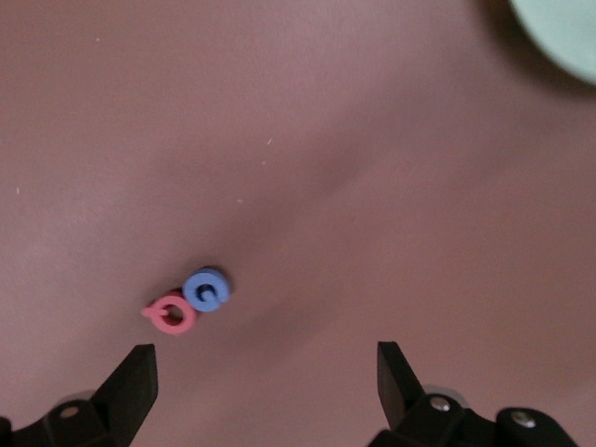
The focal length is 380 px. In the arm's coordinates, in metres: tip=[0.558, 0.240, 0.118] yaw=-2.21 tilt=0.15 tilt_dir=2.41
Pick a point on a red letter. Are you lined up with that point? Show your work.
Red letter: at (173, 315)
Where the gripper would land: (277, 249)
Error right in the image ≈ -0.081 m
Error up in the image ≈ -0.053 m
Image right, in the arm's axes = (cos(yaw), sin(yaw)) = (cos(-2.21), sin(-2.21)) = (-0.597, -0.803)
Image up, in the arm's axes = (-sin(yaw), cos(yaw)) = (0.803, -0.597)
Move = error right * image right + error up * image up = -0.081 * (-0.597, -0.803) + (-0.053) * (0.803, -0.597) = (0.006, 0.097) m
Goal = tip + move = (0.558, 0.240) + (0.006, 0.097) = (0.564, 0.337) m
Length of the move = sqrt(0.006^2 + 0.097^2) = 0.097 m
Lined up (within 0.02 m)? 0.097 >= 0.02, so no
